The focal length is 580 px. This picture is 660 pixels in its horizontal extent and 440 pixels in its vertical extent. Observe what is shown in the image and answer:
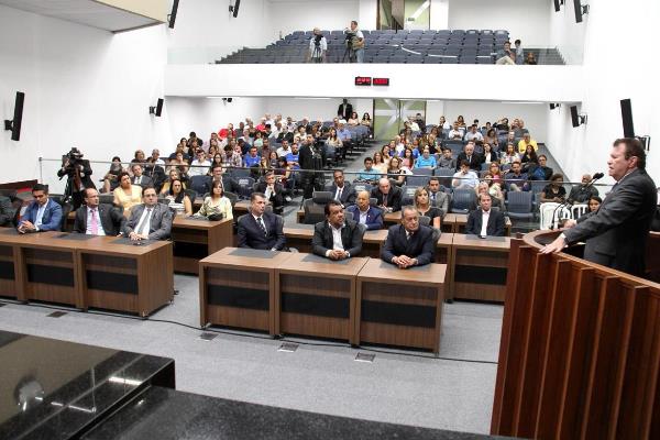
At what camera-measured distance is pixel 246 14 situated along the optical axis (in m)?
21.1

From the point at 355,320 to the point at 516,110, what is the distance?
1792 centimetres

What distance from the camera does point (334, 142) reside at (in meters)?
14.3

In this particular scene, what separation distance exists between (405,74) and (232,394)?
11.0 meters

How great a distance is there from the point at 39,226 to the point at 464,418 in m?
5.17

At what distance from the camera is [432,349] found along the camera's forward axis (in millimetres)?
4934

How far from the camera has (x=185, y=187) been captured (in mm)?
9344

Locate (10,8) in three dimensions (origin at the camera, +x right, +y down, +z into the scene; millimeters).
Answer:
(-5682, -3765, 10398)

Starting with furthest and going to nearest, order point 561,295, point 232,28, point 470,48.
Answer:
point 232,28
point 470,48
point 561,295

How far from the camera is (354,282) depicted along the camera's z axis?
4941 mm

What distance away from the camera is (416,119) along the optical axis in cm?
1850

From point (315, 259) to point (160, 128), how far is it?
37.3 feet

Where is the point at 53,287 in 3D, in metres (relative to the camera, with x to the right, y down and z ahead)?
(-2.83, 0.69, 5.98)

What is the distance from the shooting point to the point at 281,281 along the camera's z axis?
17.1 feet

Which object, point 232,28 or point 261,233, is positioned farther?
point 232,28

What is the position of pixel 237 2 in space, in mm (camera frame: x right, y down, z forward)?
(-3139, -7337, 19750)

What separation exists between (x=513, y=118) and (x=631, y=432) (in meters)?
20.2

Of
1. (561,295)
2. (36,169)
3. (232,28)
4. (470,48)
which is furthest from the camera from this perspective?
(232,28)

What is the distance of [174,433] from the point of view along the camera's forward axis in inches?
61.4

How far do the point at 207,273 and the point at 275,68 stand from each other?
397 inches

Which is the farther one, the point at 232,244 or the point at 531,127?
the point at 531,127

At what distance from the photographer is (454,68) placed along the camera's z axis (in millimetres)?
13578

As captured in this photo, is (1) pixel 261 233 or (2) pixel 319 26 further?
(2) pixel 319 26
